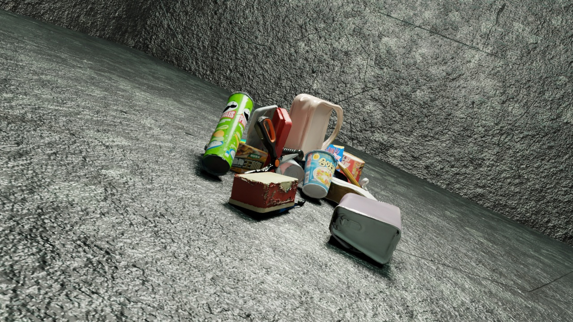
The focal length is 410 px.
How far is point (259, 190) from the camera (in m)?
0.840
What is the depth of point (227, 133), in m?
0.979
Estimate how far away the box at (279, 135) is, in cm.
110.6
